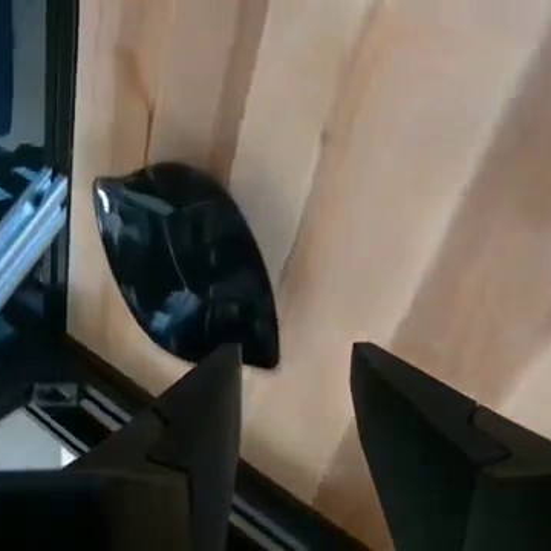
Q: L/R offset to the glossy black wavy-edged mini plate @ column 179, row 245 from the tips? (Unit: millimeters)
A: Left: 41mm
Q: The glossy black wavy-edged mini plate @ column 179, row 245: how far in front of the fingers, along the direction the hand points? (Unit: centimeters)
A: ~9.9cm
